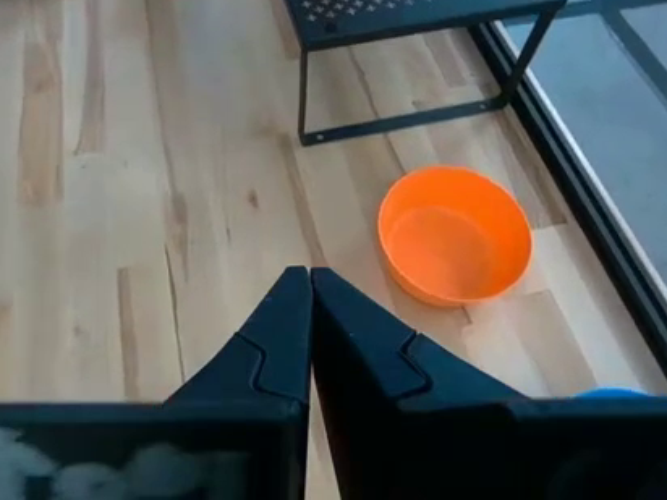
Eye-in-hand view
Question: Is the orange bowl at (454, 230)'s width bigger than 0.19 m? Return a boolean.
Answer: false

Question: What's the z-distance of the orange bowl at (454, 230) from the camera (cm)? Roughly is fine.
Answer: roughly 46 cm

